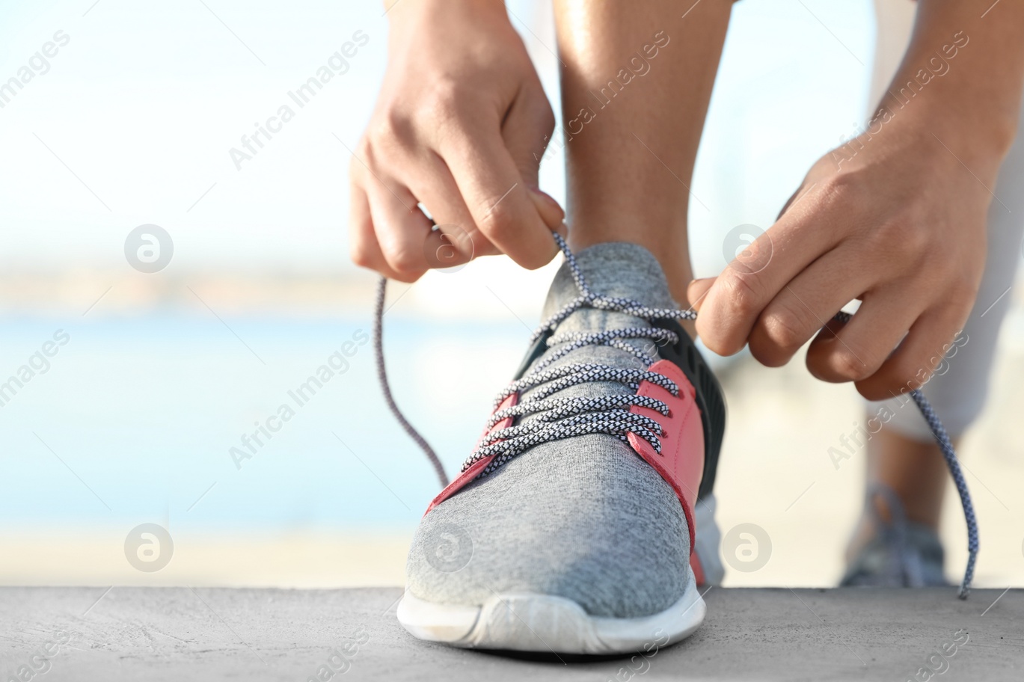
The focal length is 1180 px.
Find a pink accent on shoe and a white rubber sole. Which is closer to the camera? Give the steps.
Pink accent on shoe: pixel (675, 439), depth ≈ 43.5 cm
White rubber sole: pixel (548, 624), depth ≈ 34.1 cm
Depths: 34.1 < 43.5
Closer: white rubber sole
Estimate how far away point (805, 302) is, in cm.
42.1
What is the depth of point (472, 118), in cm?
45.3
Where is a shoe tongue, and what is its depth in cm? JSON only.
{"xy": [609, 283], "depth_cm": 47.0}
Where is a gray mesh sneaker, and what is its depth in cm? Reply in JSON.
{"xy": [578, 478], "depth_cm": 39.2}
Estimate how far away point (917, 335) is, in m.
0.444
